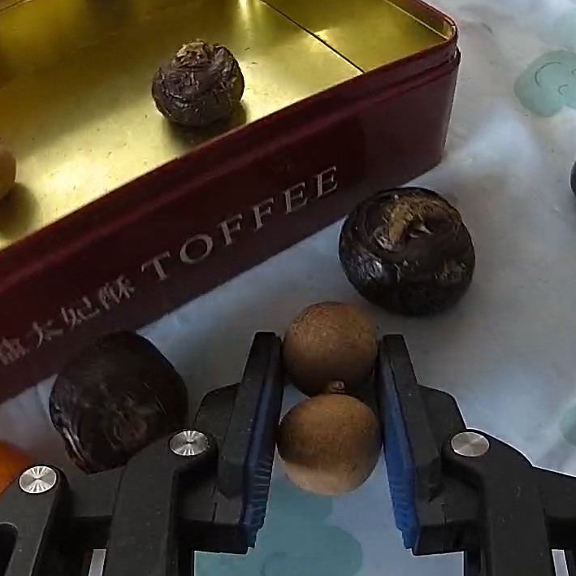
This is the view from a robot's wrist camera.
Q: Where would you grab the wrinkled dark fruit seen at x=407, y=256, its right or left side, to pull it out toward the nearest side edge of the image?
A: right
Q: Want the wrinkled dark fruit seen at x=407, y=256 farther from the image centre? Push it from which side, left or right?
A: left
